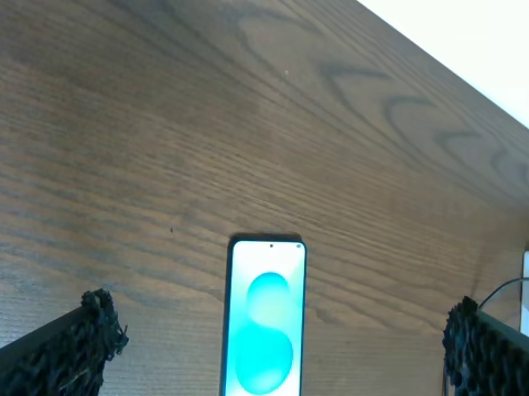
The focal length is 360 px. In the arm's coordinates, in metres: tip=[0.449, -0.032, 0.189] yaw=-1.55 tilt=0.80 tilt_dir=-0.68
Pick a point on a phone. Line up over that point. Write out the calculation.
Phone: at (265, 287)
Spot straight below the gripper: (129, 270)
Error right in the image ≈ 0.108 m
Error up in the image ≈ -0.017 m
Image right, in the arm's axes = (cos(yaw), sin(yaw)) = (cos(-1.55), sin(-1.55)) = (0.021, -1.000)
Image up, in the arm's axes = (-sin(yaw), cos(yaw)) = (1.000, 0.021)
Move = error right × image right + error up × image up = 0.108 × (0.021, -1.000) + (-0.017) × (1.000, 0.021) = (-0.015, -0.108) m
New position = tip + move = (0.449, -0.032) + (-0.015, -0.108) = (0.434, -0.140) m
Distance to move = √((-0.015)² + (-0.108)²) = 0.109 m
Lined up before moving (within 0.02 m)? 0.109 ≥ 0.02, so no
